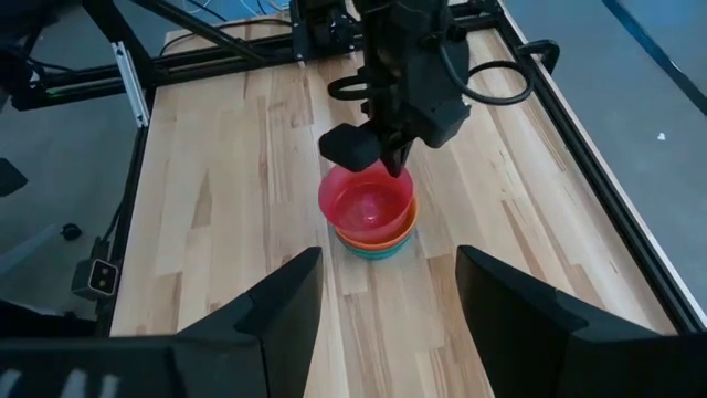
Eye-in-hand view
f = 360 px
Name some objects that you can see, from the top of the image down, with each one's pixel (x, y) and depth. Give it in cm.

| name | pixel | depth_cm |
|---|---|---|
| red plastic bowl | [369, 206] | 46.6 |
| orange plastic bowl | [407, 227] | 48.0 |
| teal plastic bowl | [372, 255] | 50.3 |

